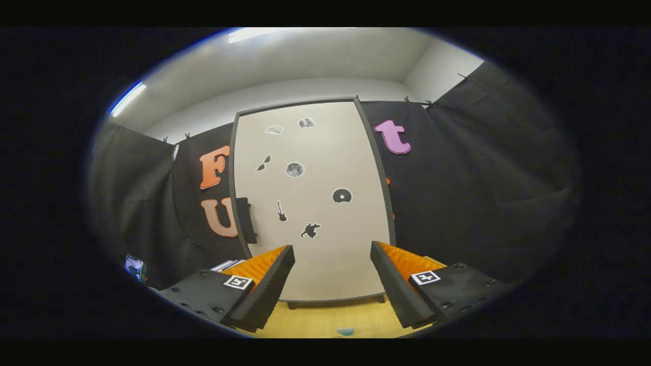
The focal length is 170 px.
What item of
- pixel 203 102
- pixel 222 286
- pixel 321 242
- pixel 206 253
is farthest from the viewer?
pixel 203 102

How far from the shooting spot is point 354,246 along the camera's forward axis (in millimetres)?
382

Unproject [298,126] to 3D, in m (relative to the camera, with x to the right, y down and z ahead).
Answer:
(-0.082, -0.195, 0.416)

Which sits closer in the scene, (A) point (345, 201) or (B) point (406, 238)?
(A) point (345, 201)

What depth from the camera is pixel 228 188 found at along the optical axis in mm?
913

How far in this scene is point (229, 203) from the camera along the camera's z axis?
90.1 centimetres

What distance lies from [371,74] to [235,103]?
175.5 cm

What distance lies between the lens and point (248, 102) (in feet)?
4.87

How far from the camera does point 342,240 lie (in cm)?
38.2

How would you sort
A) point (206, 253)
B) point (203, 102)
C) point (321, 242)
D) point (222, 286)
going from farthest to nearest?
point (203, 102) > point (206, 253) > point (321, 242) > point (222, 286)

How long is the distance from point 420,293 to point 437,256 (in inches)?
43.55

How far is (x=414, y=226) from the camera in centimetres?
86.5

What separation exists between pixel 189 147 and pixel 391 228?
1.53 metres

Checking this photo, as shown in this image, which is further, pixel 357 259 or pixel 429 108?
pixel 429 108

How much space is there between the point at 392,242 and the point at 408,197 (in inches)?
23.36

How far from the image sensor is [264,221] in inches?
14.81

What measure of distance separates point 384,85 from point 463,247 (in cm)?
219.5

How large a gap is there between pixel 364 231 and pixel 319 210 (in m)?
0.12

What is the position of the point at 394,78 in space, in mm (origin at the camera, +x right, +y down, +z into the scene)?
(908, -1771, 1663)

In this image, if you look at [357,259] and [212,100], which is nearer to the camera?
[357,259]

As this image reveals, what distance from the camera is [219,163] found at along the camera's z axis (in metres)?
0.94

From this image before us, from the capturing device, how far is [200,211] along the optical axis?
88.9cm

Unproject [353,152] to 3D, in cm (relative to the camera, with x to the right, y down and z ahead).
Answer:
(6.0, -10.6, 40.4)
